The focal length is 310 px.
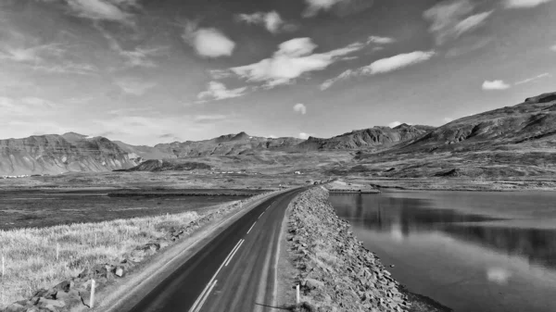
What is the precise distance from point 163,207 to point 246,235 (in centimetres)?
4572

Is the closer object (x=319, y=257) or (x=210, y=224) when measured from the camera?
(x=319, y=257)

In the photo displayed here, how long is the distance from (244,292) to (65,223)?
147 feet

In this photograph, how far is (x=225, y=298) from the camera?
15.2 meters

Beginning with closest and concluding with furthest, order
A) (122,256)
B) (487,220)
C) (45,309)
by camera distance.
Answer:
(45,309), (122,256), (487,220)

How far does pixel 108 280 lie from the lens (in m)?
17.7

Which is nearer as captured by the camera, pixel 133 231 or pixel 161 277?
pixel 161 277

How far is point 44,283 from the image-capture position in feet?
57.8

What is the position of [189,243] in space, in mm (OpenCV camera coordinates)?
(-7894, 7770, 27953)

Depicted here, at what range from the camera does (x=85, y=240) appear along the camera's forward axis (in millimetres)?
30984

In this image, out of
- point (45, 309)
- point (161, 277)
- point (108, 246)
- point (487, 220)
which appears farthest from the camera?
point (487, 220)

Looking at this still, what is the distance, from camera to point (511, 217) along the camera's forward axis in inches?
2066

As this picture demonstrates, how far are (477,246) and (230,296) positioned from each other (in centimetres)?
3051

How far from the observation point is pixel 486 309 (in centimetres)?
1917

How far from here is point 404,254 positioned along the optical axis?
3191 cm

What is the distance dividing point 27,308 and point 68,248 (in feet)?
50.6

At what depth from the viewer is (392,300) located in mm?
19391

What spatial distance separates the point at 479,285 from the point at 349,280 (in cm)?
1043

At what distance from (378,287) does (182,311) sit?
43.8 feet

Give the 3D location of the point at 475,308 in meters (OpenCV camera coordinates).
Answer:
(12.17, 9.41, 19.28)

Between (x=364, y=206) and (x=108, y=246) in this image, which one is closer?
(x=108, y=246)

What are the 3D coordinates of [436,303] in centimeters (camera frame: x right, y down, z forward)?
(1017, 943, 2006)

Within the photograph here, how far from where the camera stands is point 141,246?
84.5 feet
